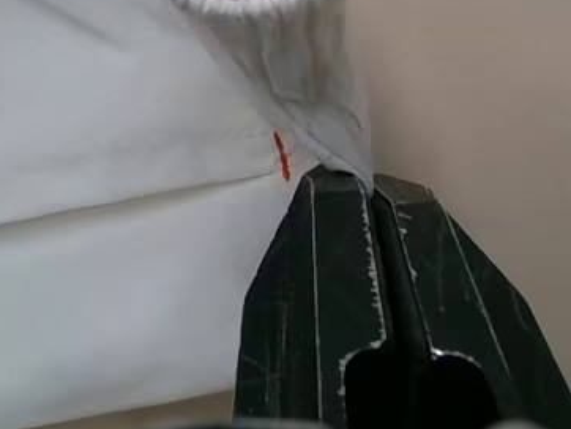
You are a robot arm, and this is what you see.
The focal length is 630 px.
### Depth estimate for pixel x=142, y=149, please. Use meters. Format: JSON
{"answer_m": 0.114}

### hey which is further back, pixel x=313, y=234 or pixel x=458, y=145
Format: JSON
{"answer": "pixel x=458, y=145"}

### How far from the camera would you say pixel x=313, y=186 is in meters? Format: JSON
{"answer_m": 0.076}

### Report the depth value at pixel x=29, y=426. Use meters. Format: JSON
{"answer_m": 0.110}

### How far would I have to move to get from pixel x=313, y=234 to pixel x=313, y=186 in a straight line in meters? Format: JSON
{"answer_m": 0.009}

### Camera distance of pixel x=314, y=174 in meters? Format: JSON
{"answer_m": 0.081}

